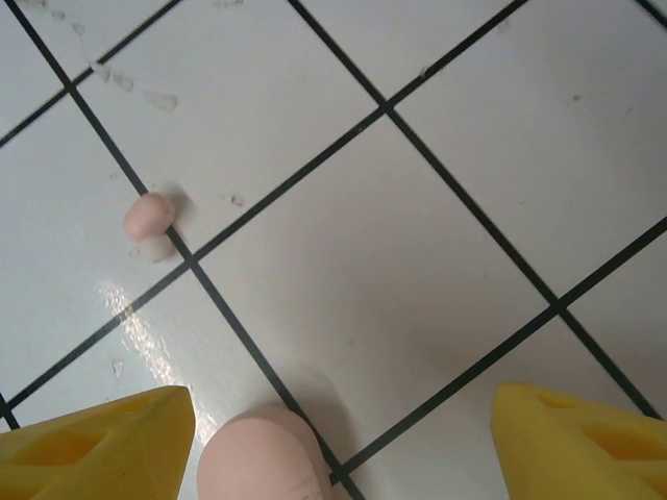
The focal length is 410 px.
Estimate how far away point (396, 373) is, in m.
0.152
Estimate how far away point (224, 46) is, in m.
0.176
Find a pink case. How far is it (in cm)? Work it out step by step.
Position in the image: (262, 458)
Opposite edges: (202, 451), (320, 451)
Size in pixels = 320 - 202 = 118 px
Actual size ≈ 4.3 cm
Depth = focal length · actual size / size in pixels = 410 · 4.3 / 118 = 14.9 cm
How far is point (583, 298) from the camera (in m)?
0.147
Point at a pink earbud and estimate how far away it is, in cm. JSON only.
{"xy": [149, 218], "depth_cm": 15.7}
